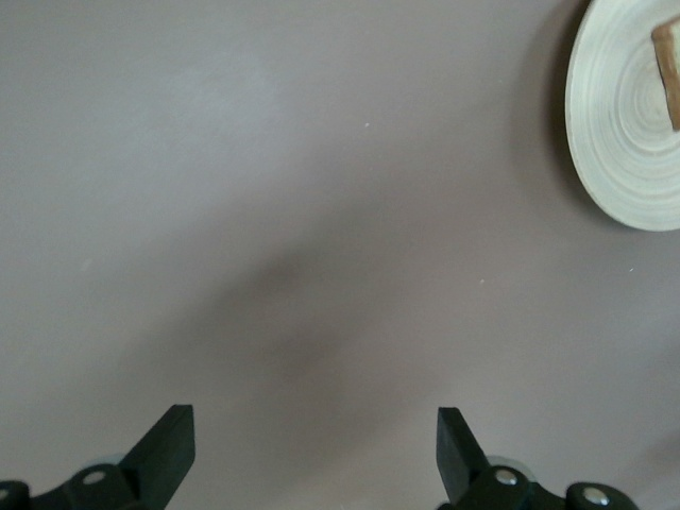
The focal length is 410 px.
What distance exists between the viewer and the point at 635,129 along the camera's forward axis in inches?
17.28

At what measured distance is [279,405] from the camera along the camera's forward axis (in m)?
0.424

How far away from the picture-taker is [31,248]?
34.0cm

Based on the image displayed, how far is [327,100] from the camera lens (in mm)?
373

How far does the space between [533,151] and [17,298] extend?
0.510m

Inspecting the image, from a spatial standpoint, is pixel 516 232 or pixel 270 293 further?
pixel 516 232

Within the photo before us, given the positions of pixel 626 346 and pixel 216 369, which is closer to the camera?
pixel 216 369

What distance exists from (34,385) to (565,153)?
57.3 cm

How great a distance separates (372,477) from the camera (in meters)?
0.472

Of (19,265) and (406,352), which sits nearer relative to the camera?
(19,265)

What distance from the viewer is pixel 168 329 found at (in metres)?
0.382

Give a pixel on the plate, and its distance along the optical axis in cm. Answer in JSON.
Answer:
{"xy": [627, 148], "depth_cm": 43.9}

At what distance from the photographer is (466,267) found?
44.5 centimetres

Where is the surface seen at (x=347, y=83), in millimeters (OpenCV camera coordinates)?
(4, -160, 374)

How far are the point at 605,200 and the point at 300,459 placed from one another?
0.426 meters

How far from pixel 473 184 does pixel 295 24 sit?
0.227 metres

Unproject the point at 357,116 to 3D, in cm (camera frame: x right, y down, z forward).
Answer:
(1.3, -13.3, 38.2)

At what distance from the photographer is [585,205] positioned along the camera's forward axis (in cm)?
46.8
